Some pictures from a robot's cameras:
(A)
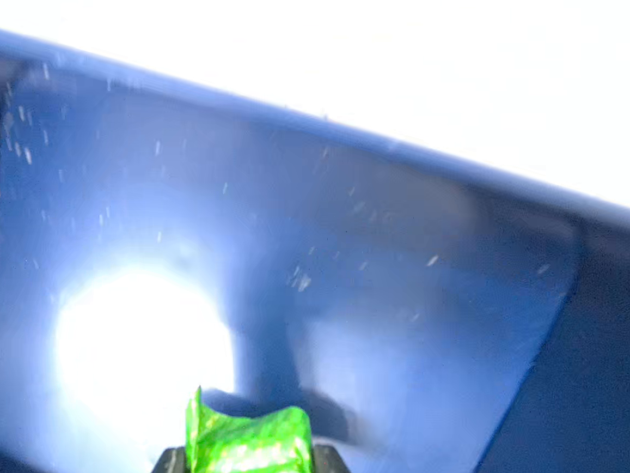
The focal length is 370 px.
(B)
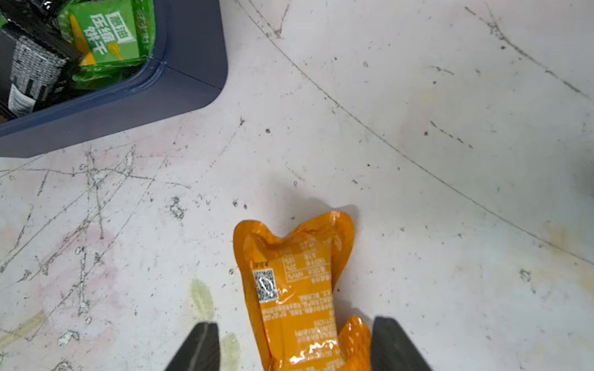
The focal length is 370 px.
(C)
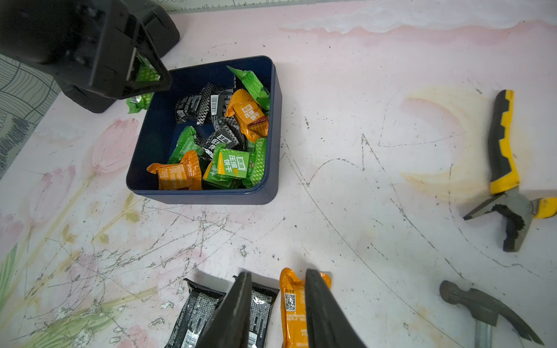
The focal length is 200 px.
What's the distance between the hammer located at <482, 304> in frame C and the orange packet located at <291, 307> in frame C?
~0.167 metres.

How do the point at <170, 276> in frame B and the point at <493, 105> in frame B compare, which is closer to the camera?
The point at <493, 105> in frame B.

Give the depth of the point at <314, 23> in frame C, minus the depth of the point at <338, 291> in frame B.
0.165 metres.

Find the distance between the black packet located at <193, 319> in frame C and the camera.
~0.209 metres.

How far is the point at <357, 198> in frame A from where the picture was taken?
~0.119 metres.

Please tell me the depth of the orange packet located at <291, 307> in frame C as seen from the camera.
~0.186 metres.

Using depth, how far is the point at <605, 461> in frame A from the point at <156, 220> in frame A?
~0.136 metres.

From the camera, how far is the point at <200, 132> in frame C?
~0.320 metres.

